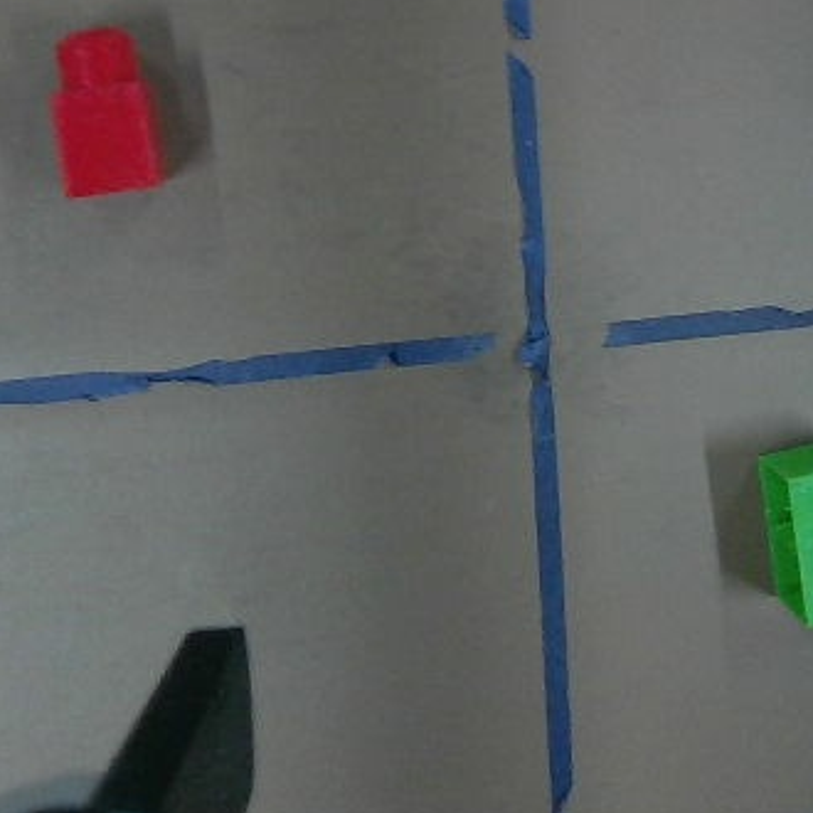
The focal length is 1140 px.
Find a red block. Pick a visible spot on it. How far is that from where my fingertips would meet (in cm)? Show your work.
Where the fingertips would meet: pixel (592, 652), depth ≈ 16.0 cm
Red block: pixel (104, 124), depth ≈ 39.1 cm
Forward = object depth − fingertip depth = 39.1 − 16.0 = 23.1 cm
Right of the fingertips ≈ -14.9 cm
Down from the fingertips ≈ -9.7 cm
Distance = √(forward² + right² + down²) = √(23.1² + (-14.9)² + (-9.7)²) = 29.1 cm
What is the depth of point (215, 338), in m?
0.435
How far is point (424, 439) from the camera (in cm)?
45.2
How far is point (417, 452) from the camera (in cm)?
45.2
